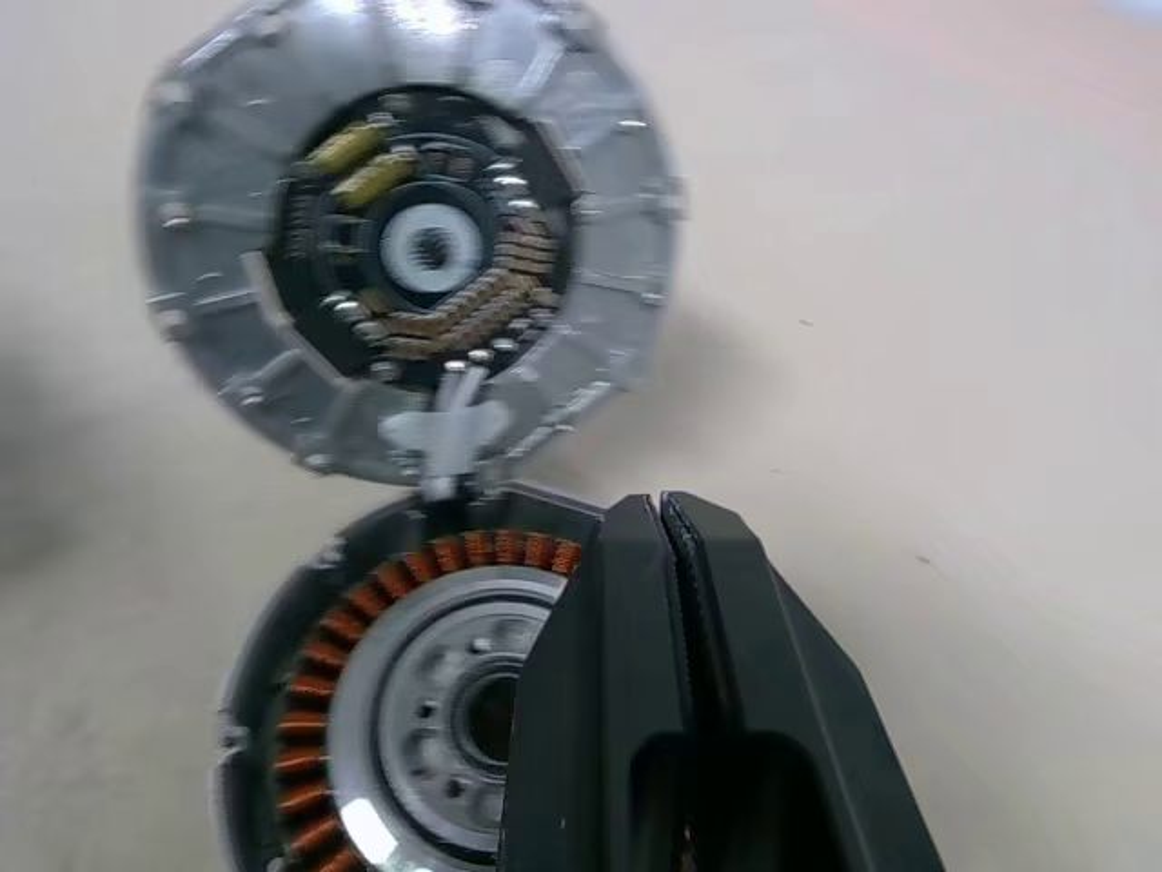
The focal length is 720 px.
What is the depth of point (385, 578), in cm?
13.6
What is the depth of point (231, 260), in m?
0.115
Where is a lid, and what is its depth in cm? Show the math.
Location: (409, 204)
Opposite edges: (144, 243), (674, 243)
Span in the image = 674 - 144 = 530 px
Actual span ≈ 9.0 cm
Depth = focal length * actual span / span in the image = 720 * 9.0 / 530 = 12.2 cm
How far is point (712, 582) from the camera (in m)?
0.070
